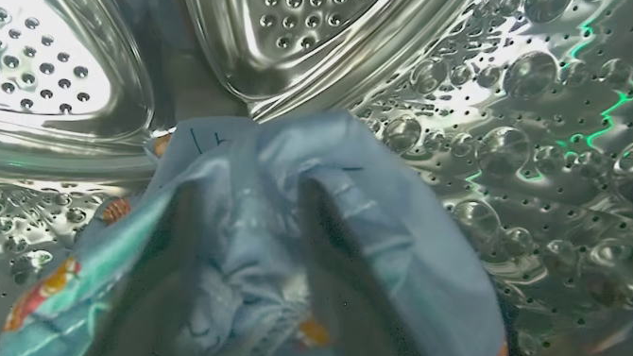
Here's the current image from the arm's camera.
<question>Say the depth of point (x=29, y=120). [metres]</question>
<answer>0.290</answer>
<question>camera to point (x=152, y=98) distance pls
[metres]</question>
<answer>0.299</answer>
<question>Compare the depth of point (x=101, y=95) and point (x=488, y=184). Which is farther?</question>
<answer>point (x=101, y=95)</answer>
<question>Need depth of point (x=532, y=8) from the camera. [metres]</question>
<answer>0.241</answer>
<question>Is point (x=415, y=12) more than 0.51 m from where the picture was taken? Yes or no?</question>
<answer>no</answer>
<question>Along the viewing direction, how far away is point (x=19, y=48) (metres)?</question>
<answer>0.258</answer>
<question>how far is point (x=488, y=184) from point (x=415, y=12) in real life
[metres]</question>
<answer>0.127</answer>
